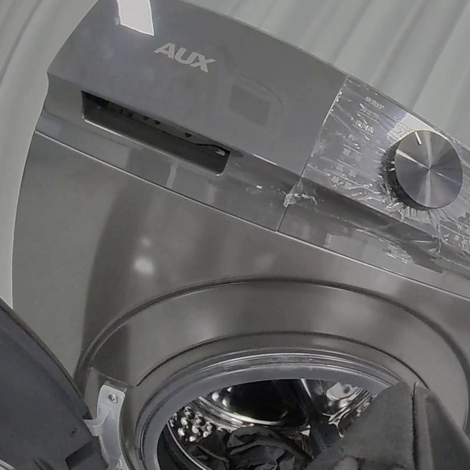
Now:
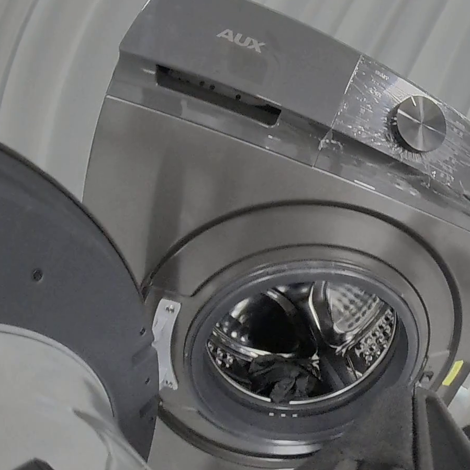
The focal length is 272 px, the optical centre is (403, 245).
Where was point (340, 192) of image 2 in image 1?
[323, 267]
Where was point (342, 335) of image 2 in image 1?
[336, 402]
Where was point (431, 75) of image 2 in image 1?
[435, 113]
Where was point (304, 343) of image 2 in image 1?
[293, 411]
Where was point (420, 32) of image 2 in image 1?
[422, 67]
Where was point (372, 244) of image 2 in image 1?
[365, 329]
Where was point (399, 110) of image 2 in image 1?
[398, 151]
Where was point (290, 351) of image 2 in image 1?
[277, 419]
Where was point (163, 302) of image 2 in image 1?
[105, 389]
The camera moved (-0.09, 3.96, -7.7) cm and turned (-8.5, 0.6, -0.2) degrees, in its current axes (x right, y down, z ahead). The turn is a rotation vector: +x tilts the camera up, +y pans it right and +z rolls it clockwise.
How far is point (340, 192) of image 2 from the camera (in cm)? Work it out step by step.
In image 1: (323, 267)
Lens distortion: small
Without the rotation = (323, 267) rotated by (8.5, -0.6, 0.2) degrees = (320, 226)
Disparity in y = 226 − 192 = 34 px
Pixels from centre = 226 − 245 = -19 px
Depth = (focal length × move down − pixels from centre × move ahead) / disparity = (272 × 3.96 − (-19) × (-7.7)) / 34 = (1077.12 − 146.3) / 34 = 930.82 / 34 = 27.4 cm
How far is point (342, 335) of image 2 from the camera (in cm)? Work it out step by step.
In image 1: (336, 402)
Lens distortion: too large to triangulate
Estimated depth ≈ 69.6 cm
